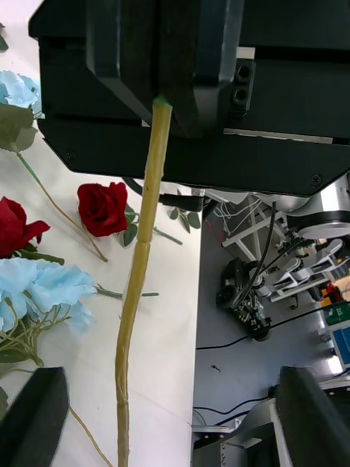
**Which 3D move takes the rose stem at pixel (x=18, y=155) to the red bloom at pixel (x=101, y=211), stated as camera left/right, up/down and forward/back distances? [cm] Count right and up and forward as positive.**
[+10.7, -7.7, +3.7]

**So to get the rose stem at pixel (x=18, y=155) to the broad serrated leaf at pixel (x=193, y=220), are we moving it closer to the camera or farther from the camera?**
farther

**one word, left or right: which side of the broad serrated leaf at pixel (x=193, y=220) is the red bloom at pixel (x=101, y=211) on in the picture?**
left

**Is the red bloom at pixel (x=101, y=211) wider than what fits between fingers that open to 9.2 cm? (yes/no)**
No

